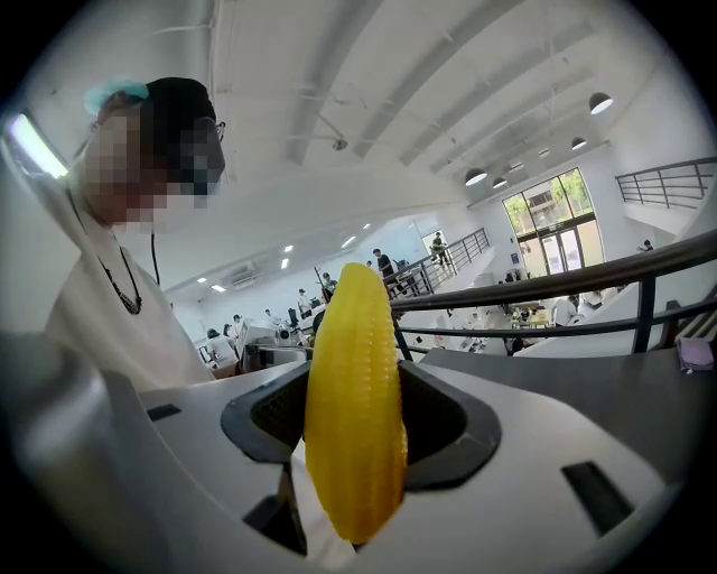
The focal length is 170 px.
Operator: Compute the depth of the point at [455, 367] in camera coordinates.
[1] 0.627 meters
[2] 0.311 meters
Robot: [1] 0.627 meters
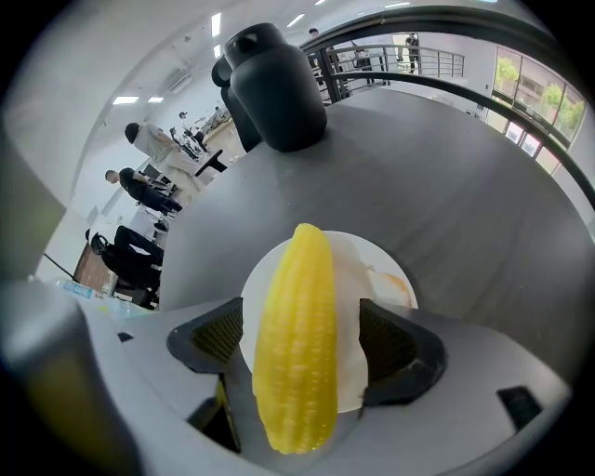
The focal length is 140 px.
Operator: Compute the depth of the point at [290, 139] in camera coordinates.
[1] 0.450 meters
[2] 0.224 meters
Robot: [2] 0.224 meters
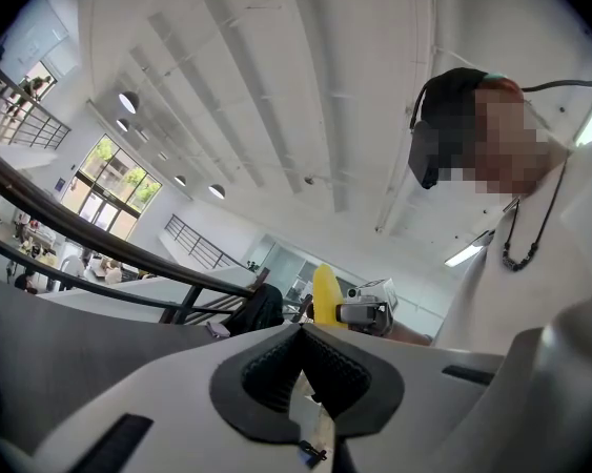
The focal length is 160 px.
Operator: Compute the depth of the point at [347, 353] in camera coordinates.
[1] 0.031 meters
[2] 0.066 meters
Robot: [2] 0.066 meters
